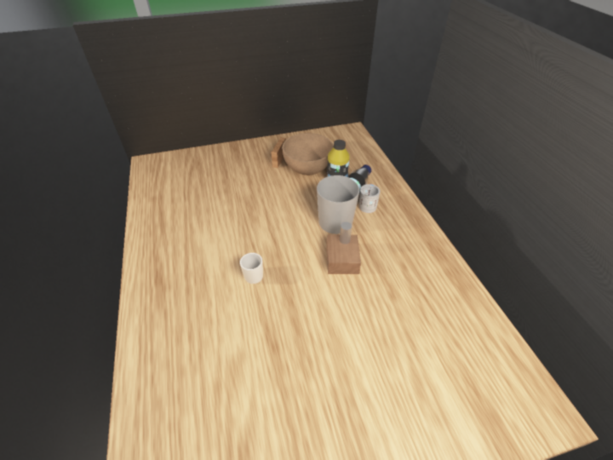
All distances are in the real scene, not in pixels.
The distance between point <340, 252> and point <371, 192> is 8.8 inches.
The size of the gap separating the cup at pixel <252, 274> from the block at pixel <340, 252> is 5.4 inches.
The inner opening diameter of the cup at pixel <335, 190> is 3.6 inches.
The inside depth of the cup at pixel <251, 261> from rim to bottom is 1.9 inches.
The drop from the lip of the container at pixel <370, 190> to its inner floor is 2.0 inches.
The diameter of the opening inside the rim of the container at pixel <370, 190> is 1.6 inches.
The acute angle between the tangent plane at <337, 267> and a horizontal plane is 90 deg.
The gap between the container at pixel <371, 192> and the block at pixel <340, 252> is 4.6 inches.
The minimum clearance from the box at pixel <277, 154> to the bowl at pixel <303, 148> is 0.5 inches.
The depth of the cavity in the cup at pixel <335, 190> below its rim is 3.9 inches.
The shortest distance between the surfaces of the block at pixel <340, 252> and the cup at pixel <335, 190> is 1.4 inches.
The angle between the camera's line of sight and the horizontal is 46 deg.
